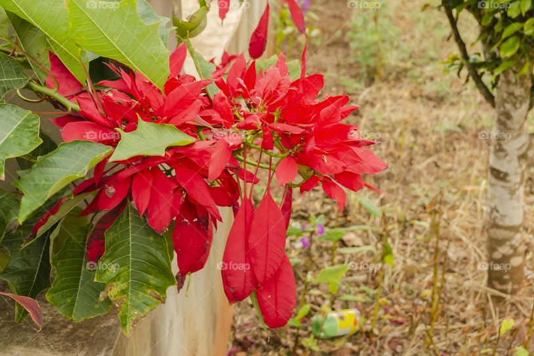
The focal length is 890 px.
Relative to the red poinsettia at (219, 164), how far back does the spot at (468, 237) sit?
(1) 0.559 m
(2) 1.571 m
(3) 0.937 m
(2) 1.571 m
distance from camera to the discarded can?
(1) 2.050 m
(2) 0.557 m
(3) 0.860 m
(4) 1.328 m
(1) 2.050 m
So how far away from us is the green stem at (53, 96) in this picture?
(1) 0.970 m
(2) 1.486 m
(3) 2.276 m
(1) 0.970 m
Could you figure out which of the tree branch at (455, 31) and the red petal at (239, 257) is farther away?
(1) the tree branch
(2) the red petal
(1) the tree branch
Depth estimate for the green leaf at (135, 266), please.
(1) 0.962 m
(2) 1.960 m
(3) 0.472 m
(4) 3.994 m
(1) 0.962 m
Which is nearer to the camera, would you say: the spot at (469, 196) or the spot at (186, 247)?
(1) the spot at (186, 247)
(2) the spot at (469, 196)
(1) the spot at (186, 247)
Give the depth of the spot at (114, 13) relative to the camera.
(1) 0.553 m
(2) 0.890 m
(2) 0.890 m
